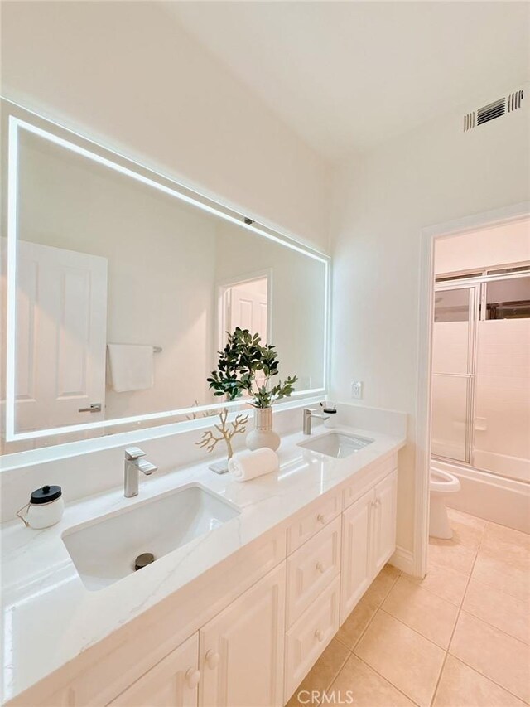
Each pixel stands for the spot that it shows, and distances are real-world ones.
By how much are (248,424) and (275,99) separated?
1774 mm

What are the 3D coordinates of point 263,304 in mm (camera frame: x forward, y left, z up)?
(1769, 8, 305)

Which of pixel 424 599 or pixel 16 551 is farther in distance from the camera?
pixel 424 599

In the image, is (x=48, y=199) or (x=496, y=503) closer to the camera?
(x=48, y=199)

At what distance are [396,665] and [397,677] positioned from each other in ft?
0.17

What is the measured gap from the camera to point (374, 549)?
148 cm

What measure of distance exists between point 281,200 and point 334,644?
2.32 meters

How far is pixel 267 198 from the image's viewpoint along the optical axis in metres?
1.62

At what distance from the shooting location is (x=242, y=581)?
780 millimetres

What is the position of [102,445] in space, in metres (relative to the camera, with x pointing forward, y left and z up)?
(1.07, 0.61, -0.35)

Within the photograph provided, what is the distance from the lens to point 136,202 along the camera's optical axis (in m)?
1.18

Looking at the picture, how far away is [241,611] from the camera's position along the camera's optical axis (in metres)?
0.78

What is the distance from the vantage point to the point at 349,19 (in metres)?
1.17

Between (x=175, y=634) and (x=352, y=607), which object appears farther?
(x=352, y=607)

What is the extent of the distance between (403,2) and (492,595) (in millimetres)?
2831

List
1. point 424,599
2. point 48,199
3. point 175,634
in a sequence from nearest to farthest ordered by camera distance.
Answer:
point 175,634
point 48,199
point 424,599

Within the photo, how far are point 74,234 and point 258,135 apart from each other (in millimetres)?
1130

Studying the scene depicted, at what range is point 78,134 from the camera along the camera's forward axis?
3.22 ft

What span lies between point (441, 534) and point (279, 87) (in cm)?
299

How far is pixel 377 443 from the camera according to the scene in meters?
1.63

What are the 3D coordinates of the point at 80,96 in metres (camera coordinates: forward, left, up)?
(0.96, 0.63, 0.87)

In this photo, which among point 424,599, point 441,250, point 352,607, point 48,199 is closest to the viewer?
point 48,199

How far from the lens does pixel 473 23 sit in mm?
1174
